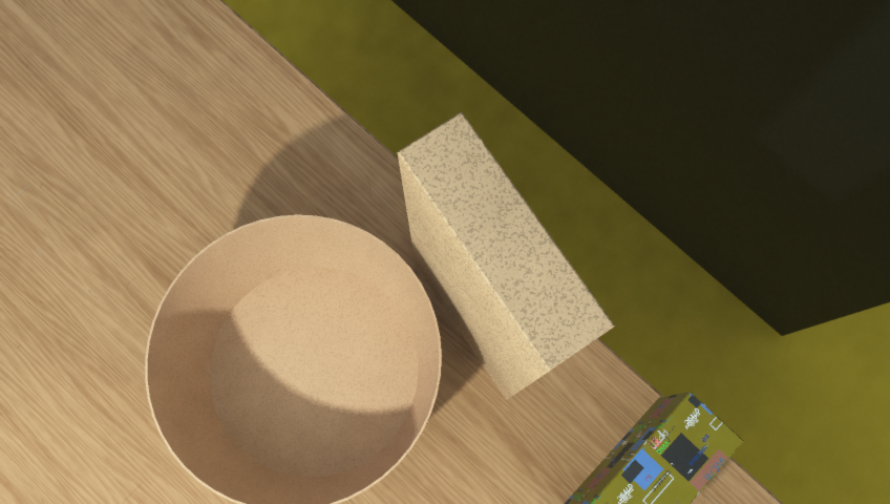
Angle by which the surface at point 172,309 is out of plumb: 4 deg
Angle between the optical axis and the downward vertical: 13 deg
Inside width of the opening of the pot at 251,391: 6.7 in
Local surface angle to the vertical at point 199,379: 19 deg
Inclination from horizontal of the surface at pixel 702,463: 0 deg
